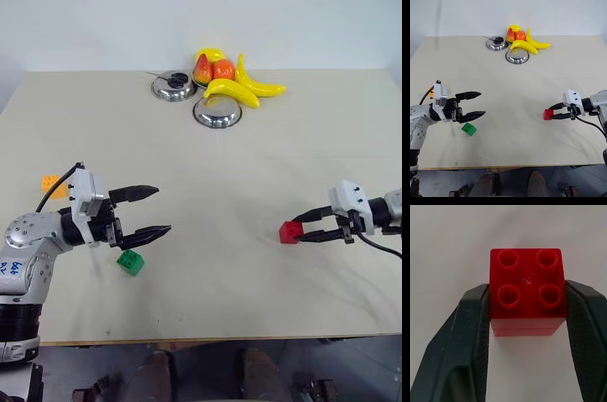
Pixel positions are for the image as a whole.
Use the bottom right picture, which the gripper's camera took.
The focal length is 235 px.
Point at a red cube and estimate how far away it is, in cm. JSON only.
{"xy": [527, 284], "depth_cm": 9.0}
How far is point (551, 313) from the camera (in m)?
0.09
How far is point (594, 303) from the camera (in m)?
0.07
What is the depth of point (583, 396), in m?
0.07
